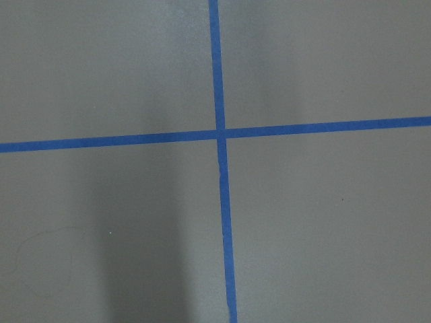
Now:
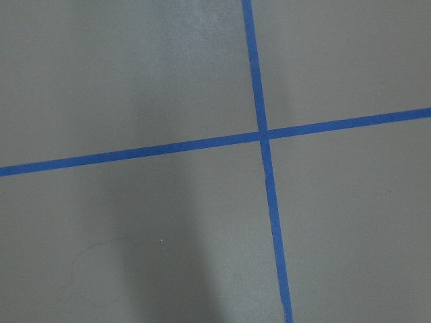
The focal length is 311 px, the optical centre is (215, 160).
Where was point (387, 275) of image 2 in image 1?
[335, 284]
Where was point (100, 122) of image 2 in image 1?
[57, 108]
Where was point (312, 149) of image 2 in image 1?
[268, 151]
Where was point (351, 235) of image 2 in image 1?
[301, 240]
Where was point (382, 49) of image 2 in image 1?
[345, 57]
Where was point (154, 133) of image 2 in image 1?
[111, 124]
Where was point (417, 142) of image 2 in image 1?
[373, 152]
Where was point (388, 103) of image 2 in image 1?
[346, 112]
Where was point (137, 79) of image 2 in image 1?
[98, 68]
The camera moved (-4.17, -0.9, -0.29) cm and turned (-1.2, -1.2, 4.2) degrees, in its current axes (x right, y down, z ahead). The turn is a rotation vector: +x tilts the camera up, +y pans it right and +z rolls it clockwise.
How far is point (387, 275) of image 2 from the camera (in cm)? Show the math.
Same point in image 1: (335, 284)
Lens distortion: small
Corrected for the turn = (335, 284) rotated by (1.2, 1.2, -4.2) degrees = (350, 268)
Disparity in x = 350 - 387 = -37 px
Pixels from centre = 350 - 215 = 135 px
Depth = (focal length · move right - pixels from centre · move ahead) / disparity = (311 · (-4.17) - 135 · (-0.29)) / (-37) = (-1296.87 - (-39.15)) / (-37) = -1257.72 / (-37) = 34.0 cm
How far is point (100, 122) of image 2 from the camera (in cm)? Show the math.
Same point in image 1: (57, 108)
Lens distortion: small
Corrected for the turn = (57, 108) rotated by (1.2, 1.2, -4.2) degrees = (61, 113)
Disparity in x = 61 - 100 = -39 px
Pixels from centre = 61 - 215 = -154 px
Depth = (focal length · move right - pixels from centre · move ahead) / disparity = (311 · (-4.17) - (-154) · (-0.29)) / (-39) = (-1296.87 - 44.66) / (-39) = -1341.53 / (-39) = 34.4 cm
